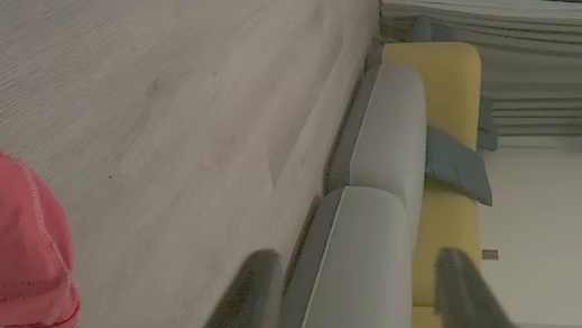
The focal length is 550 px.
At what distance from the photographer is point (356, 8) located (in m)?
3.017

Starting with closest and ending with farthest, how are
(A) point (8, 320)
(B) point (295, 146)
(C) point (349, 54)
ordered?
1. (A) point (8, 320)
2. (B) point (295, 146)
3. (C) point (349, 54)

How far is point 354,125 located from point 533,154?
2334mm

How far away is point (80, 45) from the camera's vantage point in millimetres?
795

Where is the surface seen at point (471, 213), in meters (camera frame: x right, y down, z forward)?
(0.990, 0.272, 2.915)

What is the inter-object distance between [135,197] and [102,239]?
10.4cm

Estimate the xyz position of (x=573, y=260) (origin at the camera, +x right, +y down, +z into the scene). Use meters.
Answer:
(1.709, 0.579, 3.100)

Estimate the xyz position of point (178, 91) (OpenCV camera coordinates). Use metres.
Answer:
(-0.205, -0.133, 1.068)

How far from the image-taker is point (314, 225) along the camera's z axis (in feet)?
6.317

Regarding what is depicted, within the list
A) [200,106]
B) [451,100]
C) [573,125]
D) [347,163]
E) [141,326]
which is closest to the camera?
[141,326]

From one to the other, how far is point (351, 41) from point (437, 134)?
2.757 feet

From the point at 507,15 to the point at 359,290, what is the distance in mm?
3175

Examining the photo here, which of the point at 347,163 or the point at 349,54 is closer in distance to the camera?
the point at 347,163

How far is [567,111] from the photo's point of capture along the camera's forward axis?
4.254 metres

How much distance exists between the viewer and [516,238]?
3283 millimetres

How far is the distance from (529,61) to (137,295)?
3.978 m

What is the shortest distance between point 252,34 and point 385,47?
206.5 cm

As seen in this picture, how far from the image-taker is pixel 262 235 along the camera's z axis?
59.96 inches

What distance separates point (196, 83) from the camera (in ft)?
3.719

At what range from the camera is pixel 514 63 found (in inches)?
164.10

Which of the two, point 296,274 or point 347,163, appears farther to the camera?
point 347,163

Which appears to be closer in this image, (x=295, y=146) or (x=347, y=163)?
(x=295, y=146)

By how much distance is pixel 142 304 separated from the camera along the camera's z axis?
939 millimetres
